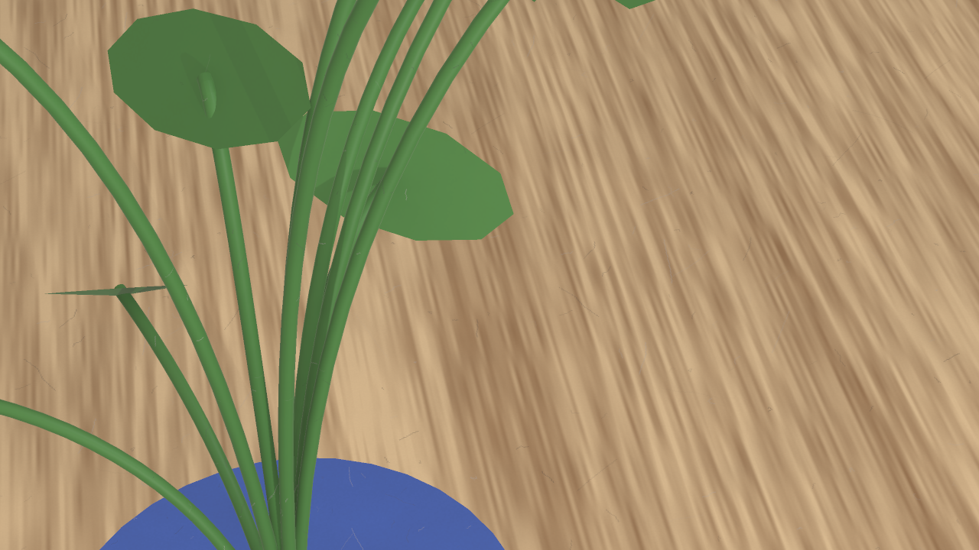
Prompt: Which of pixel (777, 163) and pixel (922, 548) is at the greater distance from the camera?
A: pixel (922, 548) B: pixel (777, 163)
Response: B

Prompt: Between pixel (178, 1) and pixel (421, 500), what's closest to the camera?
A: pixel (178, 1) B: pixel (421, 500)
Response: B

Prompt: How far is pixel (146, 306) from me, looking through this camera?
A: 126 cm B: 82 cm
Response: B

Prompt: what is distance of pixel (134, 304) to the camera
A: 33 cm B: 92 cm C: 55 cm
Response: C

